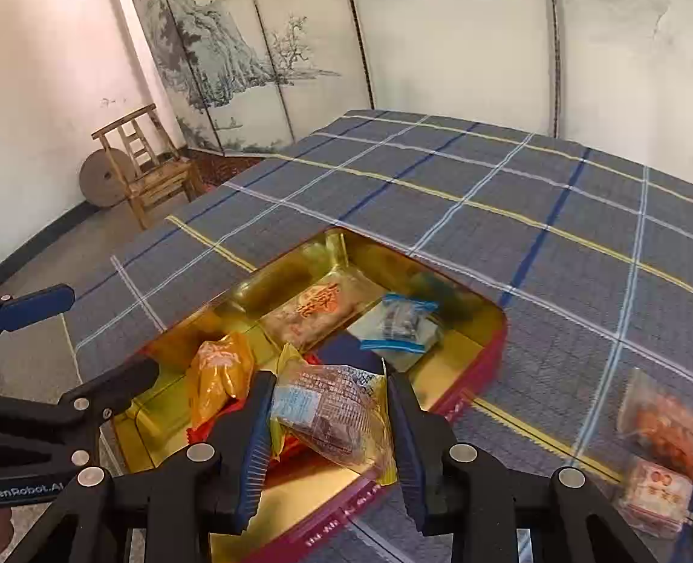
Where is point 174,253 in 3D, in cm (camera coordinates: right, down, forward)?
(-21.9, -3.7, 43.9)

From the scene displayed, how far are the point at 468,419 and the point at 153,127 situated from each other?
240.1 centimetres

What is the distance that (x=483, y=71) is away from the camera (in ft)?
2.189

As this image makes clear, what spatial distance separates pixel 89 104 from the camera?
7.044 ft

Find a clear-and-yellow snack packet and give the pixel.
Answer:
[328,414]

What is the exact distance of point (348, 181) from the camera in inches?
19.44

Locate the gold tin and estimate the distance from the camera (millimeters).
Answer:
[473,378], 202 millimeters

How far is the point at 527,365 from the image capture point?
238 millimetres

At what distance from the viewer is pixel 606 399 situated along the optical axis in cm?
20.1

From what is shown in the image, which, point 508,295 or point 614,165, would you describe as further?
point 614,165

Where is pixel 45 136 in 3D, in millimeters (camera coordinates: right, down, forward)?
(-2273, -1126, 1984)

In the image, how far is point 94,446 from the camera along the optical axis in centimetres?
10.8

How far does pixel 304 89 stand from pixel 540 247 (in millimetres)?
1055

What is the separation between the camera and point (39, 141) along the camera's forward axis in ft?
6.443

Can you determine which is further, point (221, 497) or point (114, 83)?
point (114, 83)

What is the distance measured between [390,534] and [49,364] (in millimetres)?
1813

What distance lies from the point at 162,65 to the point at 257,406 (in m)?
2.069

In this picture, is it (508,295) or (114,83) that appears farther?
(114,83)

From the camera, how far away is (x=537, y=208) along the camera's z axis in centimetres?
37.7
